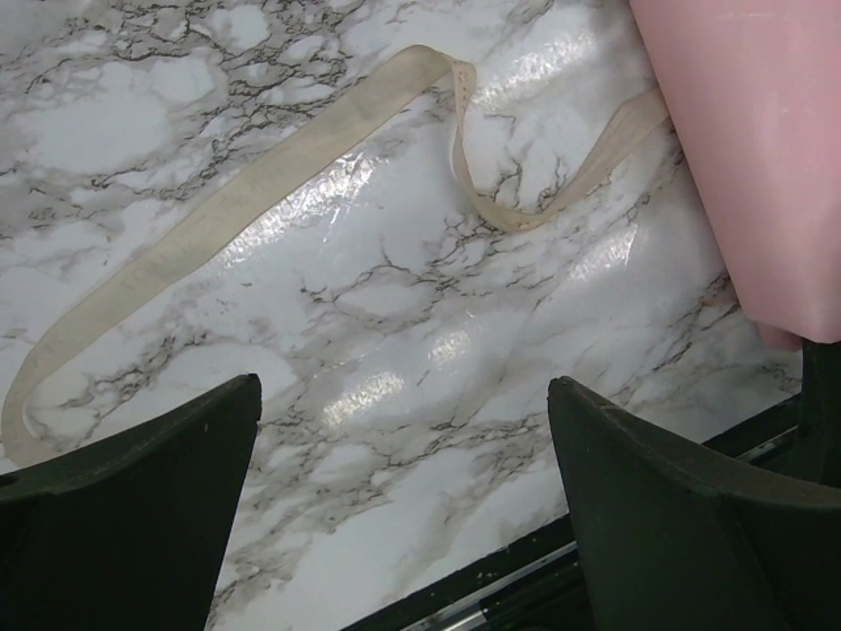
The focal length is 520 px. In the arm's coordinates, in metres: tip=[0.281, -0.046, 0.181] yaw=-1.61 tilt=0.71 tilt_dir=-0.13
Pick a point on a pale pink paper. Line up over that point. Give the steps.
Pale pink paper: pixel (749, 69)
Going straight down, the gripper lands at: (392, 307)
Gap right in the picture ≈ 0.170 m
Gap up in the picture ≈ 0.122 m
Picture right, in the arm's axes = (cos(yaw), sin(yaw)) = (cos(-1.61), sin(-1.61)) = (-0.039, -0.999)
Picture up, in the arm's axes = (-sin(yaw), cos(yaw)) = (0.999, -0.039)
Move = gap right × picture right + gap up × picture up = 0.170 × (-0.039, -0.999) + 0.122 × (0.999, -0.039) = (0.115, -0.175) m
Goal = tip + move = (0.281, -0.046) + (0.115, -0.175) = (0.396, -0.221) m
Length of the move = √(0.115² + (-0.175)²) = 0.209 m
Lined up before the move (within 0.02 m)? 0.209 ≥ 0.02, so no
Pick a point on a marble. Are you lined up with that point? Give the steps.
Marble: pixel (404, 329)
Going straight down, the gripper lands at: (392, 307)
Gap right in the picture ≈ 0.008 m
Gap up in the picture ≈ -0.014 m
Picture right, in the arm's axes = (cos(yaw), sin(yaw)) = (cos(-1.61), sin(-1.61)) = (-0.039, -0.999)
Picture up, in the arm's axes = (-sin(yaw), cos(yaw)) = (0.999, -0.039)
Move = gap right × picture right + gap up × picture up = 0.008 × (-0.039, -0.999) + (-0.014) × (0.999, -0.039) = (-0.014, -0.007) m
Goal = tip + move = (0.281, -0.046) + (-0.014, -0.007) = (0.267, -0.053) m
Length of the move = √((-0.014)² + (-0.007)²) = 0.016 m
Lined up (within 0.02 m)? 0.016 < 0.02, so yes
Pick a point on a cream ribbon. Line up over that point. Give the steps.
Cream ribbon: pixel (381, 95)
Going straight down, the gripper lands at: (392, 307)
Gap right in the picture ≈ -0.004 m
Gap up in the picture ≈ 0.121 m
Picture right, in the arm's axes = (cos(yaw), sin(yaw)) = (cos(-1.61), sin(-1.61)) = (-0.039, -0.999)
Picture up, in the arm's axes = (-sin(yaw), cos(yaw)) = (0.999, -0.039)
Move = gap right × picture right + gap up × picture up = -0.004 × (-0.039, -0.999) + 0.121 × (0.999, -0.039) = (0.121, -0.001) m
Goal = tip + move = (0.281, -0.046) + (0.121, -0.001) = (0.402, -0.047) m
Length of the move = √(0.121² + (-0.001)²) = 0.121 m
Lined up before the move (within 0.02 m)? 0.121 ≥ 0.02, so no
